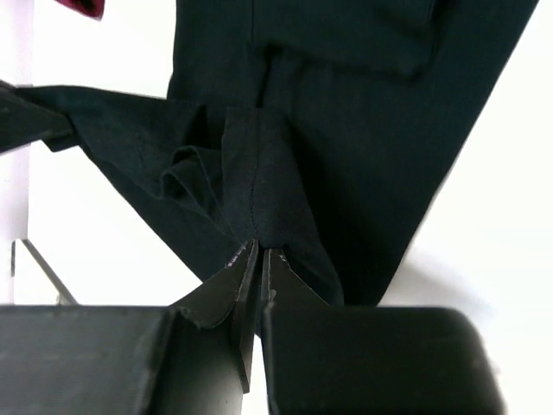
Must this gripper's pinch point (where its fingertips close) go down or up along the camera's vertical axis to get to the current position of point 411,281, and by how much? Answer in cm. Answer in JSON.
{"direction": "down", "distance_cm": 2.9}

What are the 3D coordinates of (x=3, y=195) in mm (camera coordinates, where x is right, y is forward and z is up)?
(-517, 633, 32)

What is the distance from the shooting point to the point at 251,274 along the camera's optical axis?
0.342 ft

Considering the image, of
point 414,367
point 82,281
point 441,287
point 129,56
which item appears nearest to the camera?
point 414,367

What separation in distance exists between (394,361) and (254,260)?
8.9 centimetres

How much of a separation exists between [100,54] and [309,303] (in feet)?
1.519

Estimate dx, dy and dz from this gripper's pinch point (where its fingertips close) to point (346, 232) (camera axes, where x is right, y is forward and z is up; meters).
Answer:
(0.057, 0.098, 0.002)

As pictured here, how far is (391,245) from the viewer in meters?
0.227

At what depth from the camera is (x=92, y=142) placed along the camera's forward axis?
0.260 metres

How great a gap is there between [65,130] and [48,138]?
1.5 centimetres

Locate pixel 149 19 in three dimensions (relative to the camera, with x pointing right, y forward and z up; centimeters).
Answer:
(-13.3, 34.9, 20.1)

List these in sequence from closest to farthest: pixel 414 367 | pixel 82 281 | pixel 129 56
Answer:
pixel 414 367 → pixel 129 56 → pixel 82 281

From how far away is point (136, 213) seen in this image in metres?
0.411

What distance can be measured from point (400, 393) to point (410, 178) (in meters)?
0.202

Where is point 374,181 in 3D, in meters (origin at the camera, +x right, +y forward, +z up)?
(0.066, 0.229, 0.021)

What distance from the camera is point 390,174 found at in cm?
22.2

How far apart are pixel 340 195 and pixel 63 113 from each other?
0.215m

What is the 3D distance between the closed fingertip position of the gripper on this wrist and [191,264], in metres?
0.229

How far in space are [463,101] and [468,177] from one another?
43 millimetres

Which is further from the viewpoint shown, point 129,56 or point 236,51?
point 129,56

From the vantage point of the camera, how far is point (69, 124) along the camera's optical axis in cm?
25.5

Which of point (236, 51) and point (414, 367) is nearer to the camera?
point (414, 367)

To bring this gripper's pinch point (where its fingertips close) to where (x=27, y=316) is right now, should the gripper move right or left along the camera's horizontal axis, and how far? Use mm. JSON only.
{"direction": "left", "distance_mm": 18}

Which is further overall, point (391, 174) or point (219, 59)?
point (219, 59)

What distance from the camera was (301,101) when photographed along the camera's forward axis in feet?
0.839

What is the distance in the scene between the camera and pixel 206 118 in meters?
0.299

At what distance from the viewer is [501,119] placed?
0.595ft
